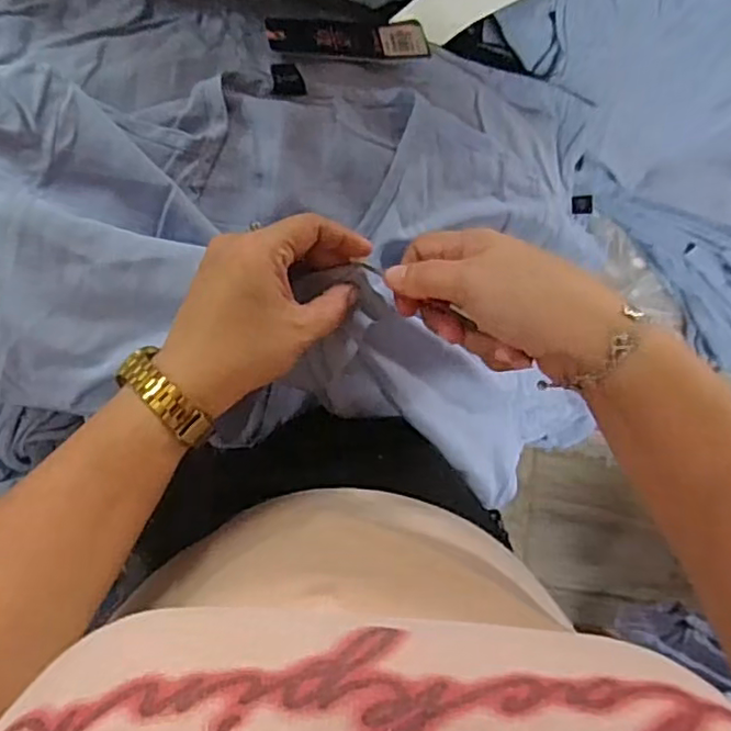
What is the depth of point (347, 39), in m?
0.49
